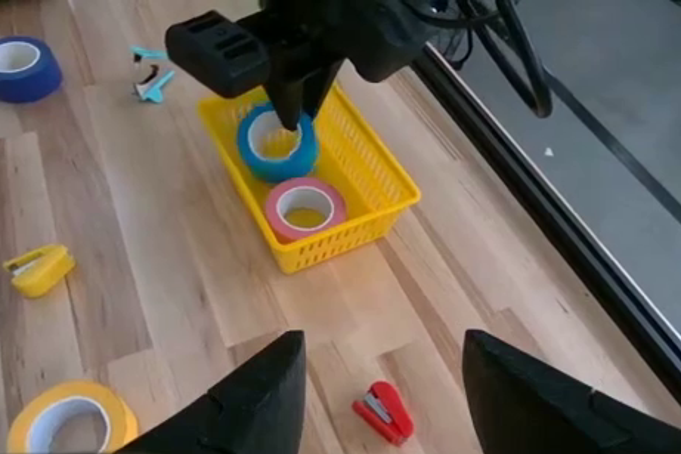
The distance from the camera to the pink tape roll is 36.8 cm.
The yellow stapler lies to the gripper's left.
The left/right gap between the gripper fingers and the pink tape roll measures 4.3 cm to the left.
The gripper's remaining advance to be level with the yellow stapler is 19.9 cm.
